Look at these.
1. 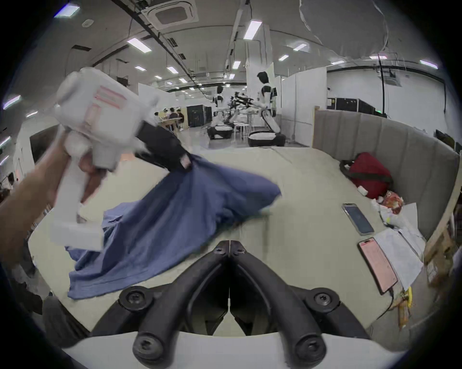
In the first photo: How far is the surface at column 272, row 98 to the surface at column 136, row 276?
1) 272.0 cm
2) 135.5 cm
1) 272.0 cm
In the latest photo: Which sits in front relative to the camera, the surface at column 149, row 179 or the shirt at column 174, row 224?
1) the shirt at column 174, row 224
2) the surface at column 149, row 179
1) the shirt at column 174, row 224
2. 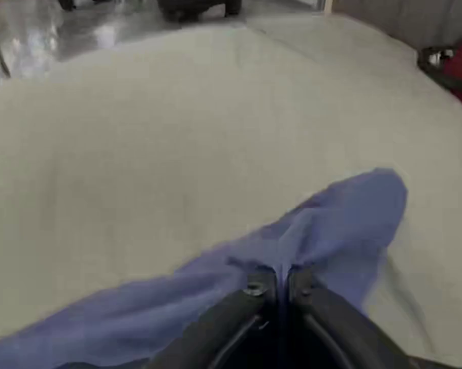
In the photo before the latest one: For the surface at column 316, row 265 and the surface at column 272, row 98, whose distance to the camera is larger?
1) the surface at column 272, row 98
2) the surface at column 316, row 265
1) the surface at column 272, row 98
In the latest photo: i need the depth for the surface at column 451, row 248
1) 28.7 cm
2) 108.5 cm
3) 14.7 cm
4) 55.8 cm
1) 28.7 cm
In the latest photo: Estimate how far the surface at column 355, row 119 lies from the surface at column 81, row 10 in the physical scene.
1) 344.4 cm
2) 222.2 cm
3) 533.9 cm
1) 344.4 cm
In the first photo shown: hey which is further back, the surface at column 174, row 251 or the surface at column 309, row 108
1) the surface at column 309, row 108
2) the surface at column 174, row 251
1) the surface at column 309, row 108
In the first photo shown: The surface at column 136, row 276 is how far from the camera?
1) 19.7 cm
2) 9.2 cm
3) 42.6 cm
1) 19.7 cm
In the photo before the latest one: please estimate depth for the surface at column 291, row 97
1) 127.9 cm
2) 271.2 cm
2) 271.2 cm
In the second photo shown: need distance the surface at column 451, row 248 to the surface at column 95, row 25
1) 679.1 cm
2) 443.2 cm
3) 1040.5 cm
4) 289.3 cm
4) 289.3 cm
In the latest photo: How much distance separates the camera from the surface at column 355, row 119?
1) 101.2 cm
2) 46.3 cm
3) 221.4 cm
2) 46.3 cm
